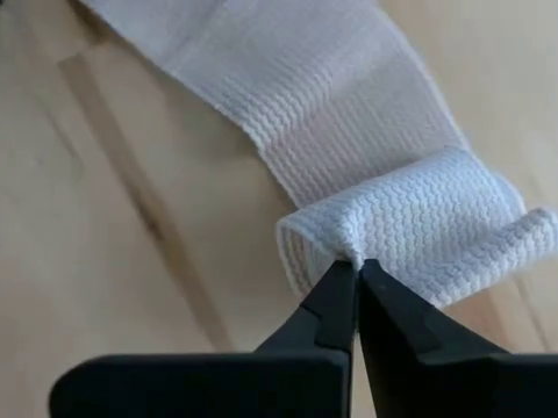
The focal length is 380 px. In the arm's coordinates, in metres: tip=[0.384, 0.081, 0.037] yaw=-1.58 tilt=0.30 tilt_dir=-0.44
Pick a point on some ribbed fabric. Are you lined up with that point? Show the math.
Ribbed fabric: pixel (305, 67)
Spot straight below the gripper: (332, 245)
Error right in the image ~ -0.012 m
Error up in the image ~ 0.069 m
Image right, in the arm's axes = (cos(yaw), sin(yaw)) = (cos(-1.58), sin(-1.58)) = (-0.009, -1.000)
Image up, in the arm's axes = (-sin(yaw), cos(yaw)) = (1.000, -0.009)
Move = error right * image right + error up * image up = -0.012 * (-0.009, -1.000) + 0.069 * (1.000, -0.009) = (0.069, 0.011) m
Target = tip + move = (0.384, 0.081) + (0.069, 0.011) = (0.453, 0.092) m
Distance to move = sqrt(0.069**2 + 0.011**2) = 0.070 m
Lined up (within 0.02 m)? 0.070 >= 0.02, so no
